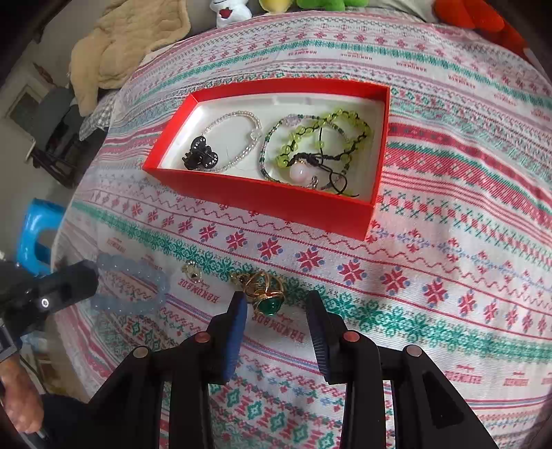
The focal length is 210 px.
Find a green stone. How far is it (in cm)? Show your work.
Position in the image: (269, 307)
Edges: (257, 308), (281, 305)
Span in the image = sqrt((281 - 257)**2 + (308 - 305)**2) = 24 px
Actual span ~ 1.5 cm
Distance from the camera = focal length * actual span / span in the image = 210 * 1.5 / 24 = 13.1 cm
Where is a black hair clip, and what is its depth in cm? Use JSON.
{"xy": [200, 155], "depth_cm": 13.6}
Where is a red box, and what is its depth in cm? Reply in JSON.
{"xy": [313, 208], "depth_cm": 10.8}
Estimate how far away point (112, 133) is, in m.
0.315
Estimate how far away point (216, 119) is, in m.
0.156
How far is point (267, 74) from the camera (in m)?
0.187
